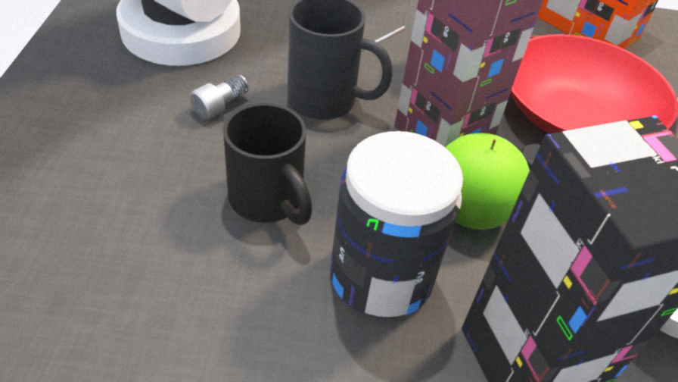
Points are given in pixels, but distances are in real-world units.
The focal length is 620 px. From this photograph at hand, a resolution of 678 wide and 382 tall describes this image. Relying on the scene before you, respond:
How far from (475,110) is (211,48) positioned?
0.950 feet

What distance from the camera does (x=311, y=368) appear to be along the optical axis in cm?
44.6

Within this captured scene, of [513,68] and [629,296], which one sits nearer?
[629,296]

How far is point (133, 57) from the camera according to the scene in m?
0.68

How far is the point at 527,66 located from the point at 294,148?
32.7 centimetres

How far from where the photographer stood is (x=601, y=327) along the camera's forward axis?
34.2 cm

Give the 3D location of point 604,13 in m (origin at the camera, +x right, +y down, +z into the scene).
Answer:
(0.309, -0.207, 0.727)

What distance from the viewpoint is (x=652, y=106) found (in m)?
0.65

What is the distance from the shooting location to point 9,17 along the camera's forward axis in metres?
1.80

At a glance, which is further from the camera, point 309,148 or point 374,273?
point 309,148

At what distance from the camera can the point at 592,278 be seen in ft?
1.03

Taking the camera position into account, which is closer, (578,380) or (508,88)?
(578,380)

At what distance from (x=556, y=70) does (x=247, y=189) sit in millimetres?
395

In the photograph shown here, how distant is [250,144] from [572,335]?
314mm

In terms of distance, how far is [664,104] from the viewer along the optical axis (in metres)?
0.64

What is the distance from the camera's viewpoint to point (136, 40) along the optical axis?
0.65m

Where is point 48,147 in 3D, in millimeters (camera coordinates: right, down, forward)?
(-267, -40, 573)
